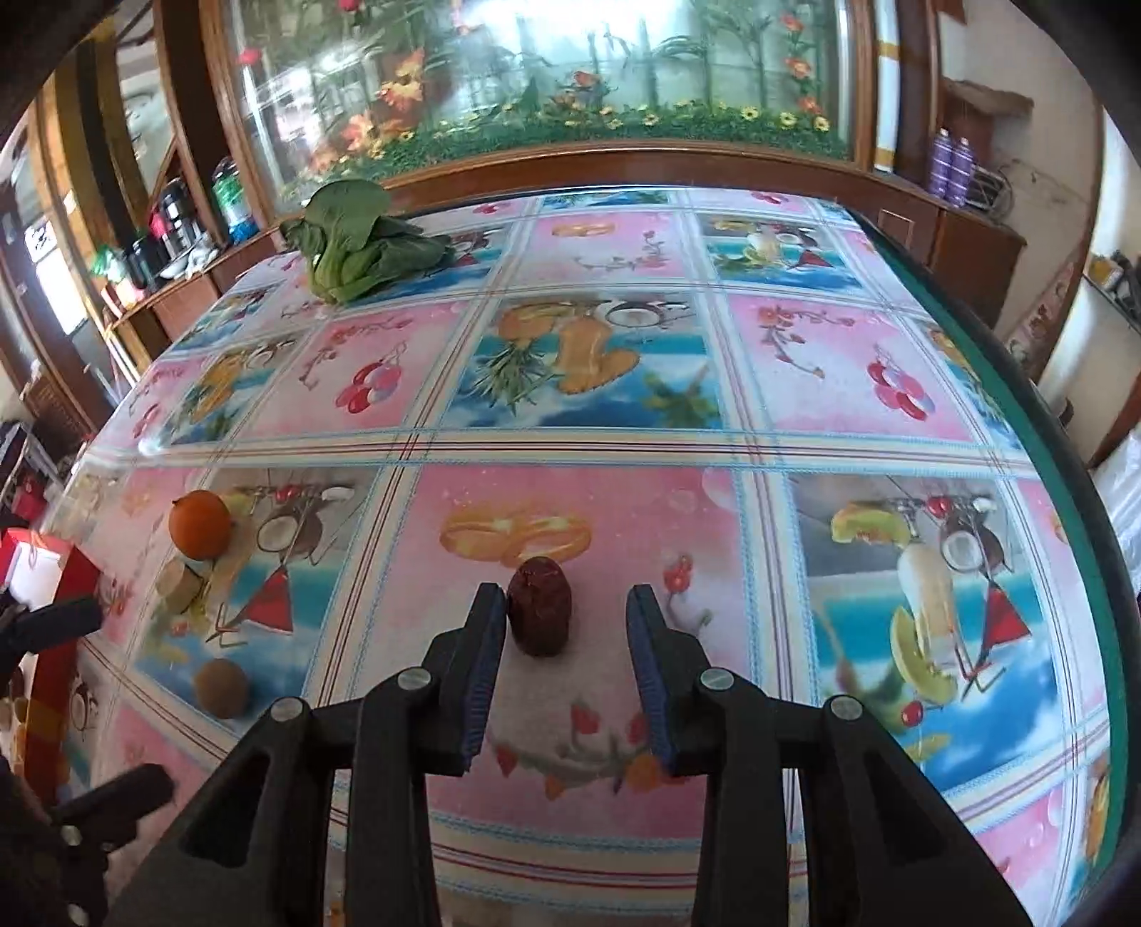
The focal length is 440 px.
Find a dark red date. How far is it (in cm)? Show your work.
Pixel: (540, 613)
Opposite edges: (537, 556), (543, 657)
Size in pixels = √((543 − 537)² + (657 − 556)²) = 101 px
True size ≈ 3.0 cm
Distance from the camera = focal length × true size ÷ size in pixels = 440 × 3.0 ÷ 101 = 13.1 cm
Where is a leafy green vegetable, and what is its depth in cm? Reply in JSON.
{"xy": [356, 236], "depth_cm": 27.0}
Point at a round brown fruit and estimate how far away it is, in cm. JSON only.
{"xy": [222, 686], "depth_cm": 10.9}
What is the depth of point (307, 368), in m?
0.252
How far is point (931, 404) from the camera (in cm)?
16.9
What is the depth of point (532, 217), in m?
0.361
